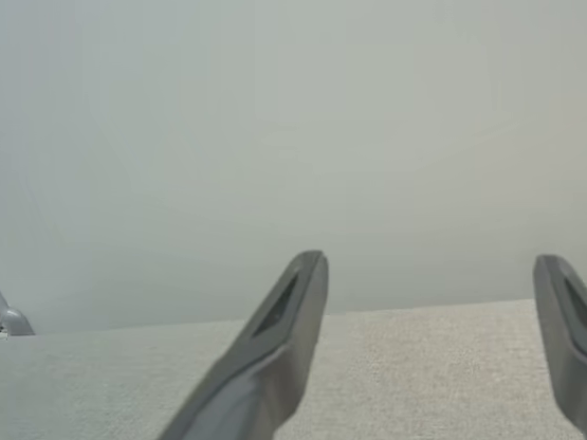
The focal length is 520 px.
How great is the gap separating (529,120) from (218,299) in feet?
1.61

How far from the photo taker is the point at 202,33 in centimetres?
61.4

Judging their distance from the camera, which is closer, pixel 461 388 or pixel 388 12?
pixel 461 388

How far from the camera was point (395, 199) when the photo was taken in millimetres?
613

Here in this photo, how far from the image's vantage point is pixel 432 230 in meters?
0.61

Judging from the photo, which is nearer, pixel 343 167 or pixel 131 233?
pixel 343 167

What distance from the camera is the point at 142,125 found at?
0.70 m

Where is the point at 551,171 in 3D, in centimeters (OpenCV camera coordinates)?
(28.1, -5.3, 53.0)

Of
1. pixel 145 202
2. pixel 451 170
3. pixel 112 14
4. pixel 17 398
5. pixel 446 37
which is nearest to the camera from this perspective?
pixel 17 398

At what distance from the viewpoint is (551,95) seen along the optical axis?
1.632ft

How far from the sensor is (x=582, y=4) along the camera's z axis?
0.45m

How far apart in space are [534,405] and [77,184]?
66.9cm

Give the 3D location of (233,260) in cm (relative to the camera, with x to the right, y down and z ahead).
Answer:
(-7.8, 5.6, 74.2)

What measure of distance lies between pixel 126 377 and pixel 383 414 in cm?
22.2

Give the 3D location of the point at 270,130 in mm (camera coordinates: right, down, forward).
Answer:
(-25, -105, 636)

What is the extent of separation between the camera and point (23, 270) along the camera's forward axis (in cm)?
90.6

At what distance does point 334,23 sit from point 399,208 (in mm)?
220

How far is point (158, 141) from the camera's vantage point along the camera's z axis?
2.301 feet

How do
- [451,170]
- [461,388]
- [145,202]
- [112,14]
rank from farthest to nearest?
[145,202], [112,14], [451,170], [461,388]

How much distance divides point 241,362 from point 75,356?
469mm

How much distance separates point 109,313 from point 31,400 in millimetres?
432

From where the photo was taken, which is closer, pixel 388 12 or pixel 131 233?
pixel 388 12

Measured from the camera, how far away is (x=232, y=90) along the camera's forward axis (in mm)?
631
